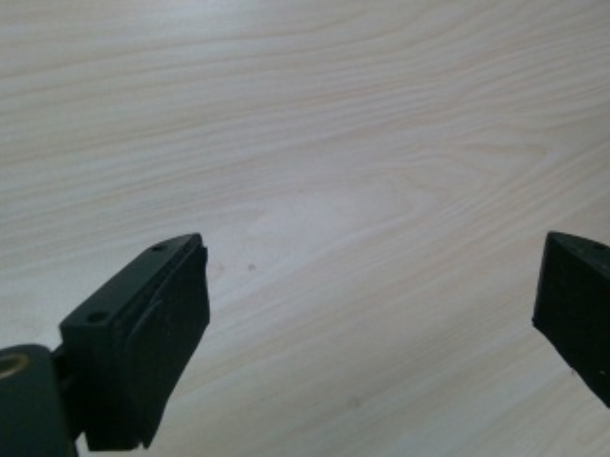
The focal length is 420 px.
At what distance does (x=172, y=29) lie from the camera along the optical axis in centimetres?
24.6

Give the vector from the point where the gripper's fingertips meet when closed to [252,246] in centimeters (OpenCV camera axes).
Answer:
(-4.4, 0.2, 10.3)

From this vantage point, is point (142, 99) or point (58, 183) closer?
point (58, 183)

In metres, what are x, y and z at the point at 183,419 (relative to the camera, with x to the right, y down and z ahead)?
(-0.053, 0.084, 0.185)

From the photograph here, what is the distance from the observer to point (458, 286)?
23.4cm

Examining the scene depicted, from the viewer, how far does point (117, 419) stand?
70 millimetres

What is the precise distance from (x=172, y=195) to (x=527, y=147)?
0.768 feet

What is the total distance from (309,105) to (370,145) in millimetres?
44

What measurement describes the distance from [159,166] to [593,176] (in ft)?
0.952

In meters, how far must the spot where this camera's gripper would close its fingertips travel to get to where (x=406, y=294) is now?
0.123

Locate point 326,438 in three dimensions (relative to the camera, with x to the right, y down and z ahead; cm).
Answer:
(1.1, 9.9, 19.4)

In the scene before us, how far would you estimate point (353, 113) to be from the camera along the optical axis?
0.255 metres

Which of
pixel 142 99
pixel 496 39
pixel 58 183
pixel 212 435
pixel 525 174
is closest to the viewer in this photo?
pixel 212 435

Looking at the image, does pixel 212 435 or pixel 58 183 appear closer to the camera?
pixel 212 435

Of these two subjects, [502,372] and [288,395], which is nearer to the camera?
[288,395]

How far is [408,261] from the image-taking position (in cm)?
23.2

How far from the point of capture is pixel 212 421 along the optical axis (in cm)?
18.7

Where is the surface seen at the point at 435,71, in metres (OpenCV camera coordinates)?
(0.091, -0.109, 0.281)

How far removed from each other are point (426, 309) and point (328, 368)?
6.4cm

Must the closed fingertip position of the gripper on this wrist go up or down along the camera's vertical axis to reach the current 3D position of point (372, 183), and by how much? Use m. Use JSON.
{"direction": "up", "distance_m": 0.034}

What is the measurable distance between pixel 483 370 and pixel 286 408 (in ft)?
0.359

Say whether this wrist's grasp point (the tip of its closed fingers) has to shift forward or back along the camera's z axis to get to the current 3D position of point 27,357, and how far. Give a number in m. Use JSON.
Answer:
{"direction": "back", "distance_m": 0.048}

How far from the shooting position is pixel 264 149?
0.235 meters

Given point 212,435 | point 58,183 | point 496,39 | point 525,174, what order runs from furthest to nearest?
point 496,39
point 525,174
point 58,183
point 212,435

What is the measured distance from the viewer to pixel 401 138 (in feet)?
0.844

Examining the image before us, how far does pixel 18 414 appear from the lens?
0.053 meters

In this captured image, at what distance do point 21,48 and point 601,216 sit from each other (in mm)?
366
